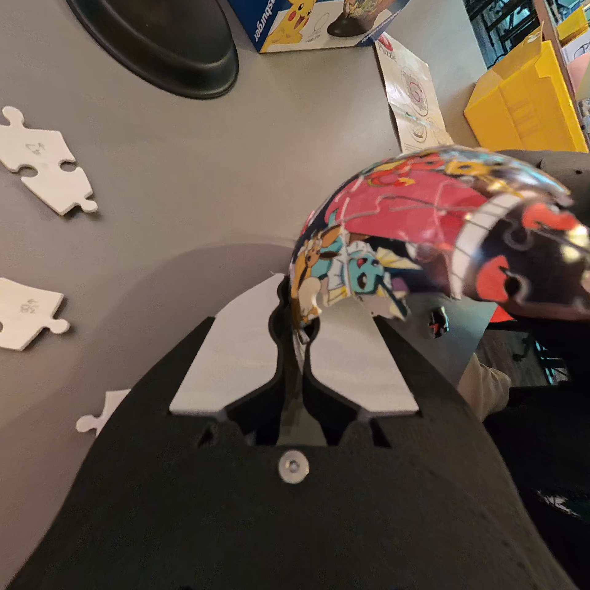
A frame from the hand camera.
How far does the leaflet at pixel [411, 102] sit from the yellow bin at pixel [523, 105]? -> 22.0 cm
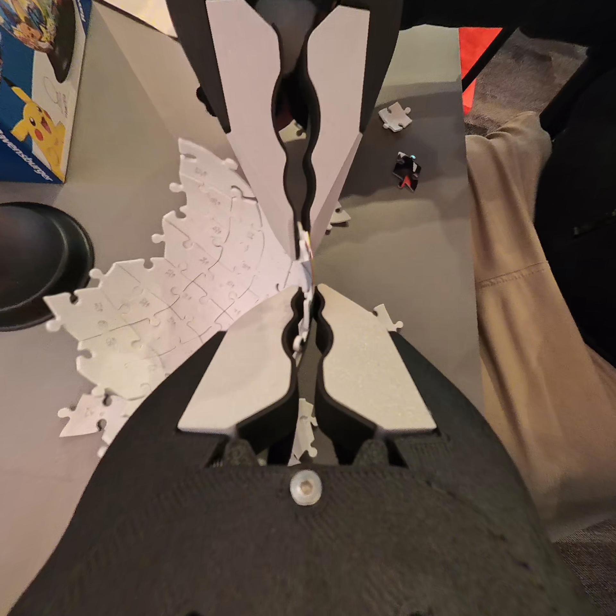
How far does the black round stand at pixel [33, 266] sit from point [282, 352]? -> 18.9 cm
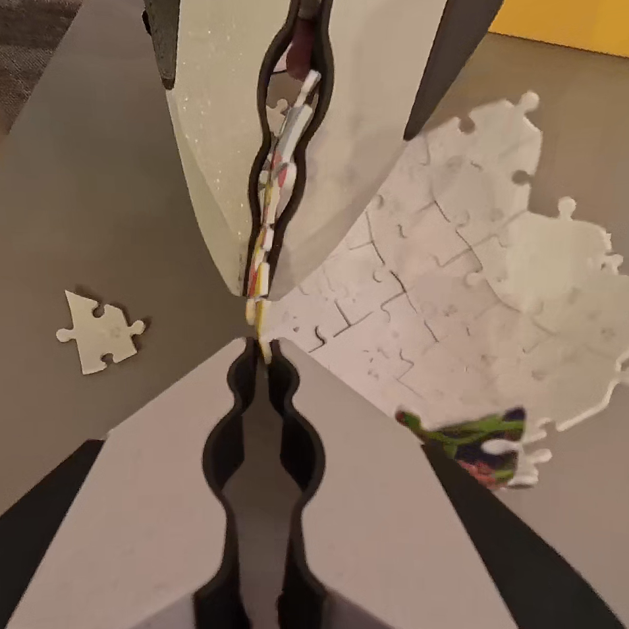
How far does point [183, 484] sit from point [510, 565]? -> 4.9 cm
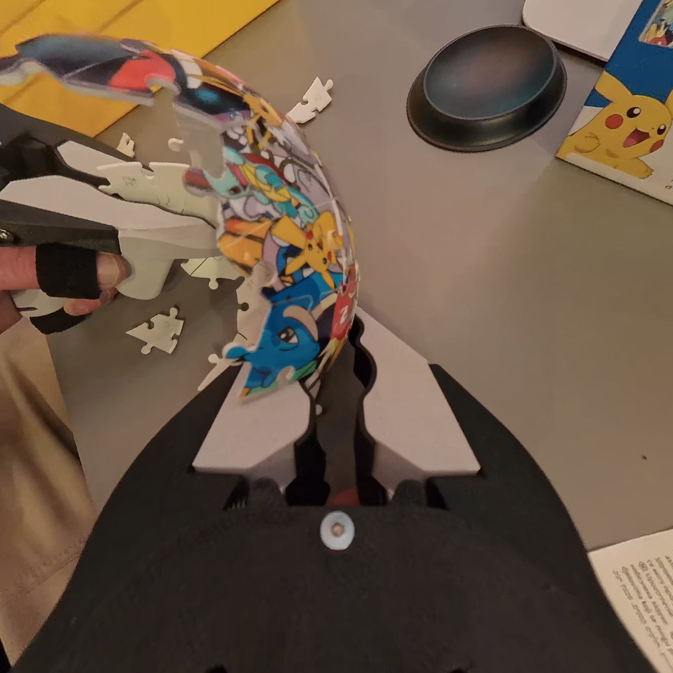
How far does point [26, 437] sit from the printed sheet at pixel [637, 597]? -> 37.5 cm
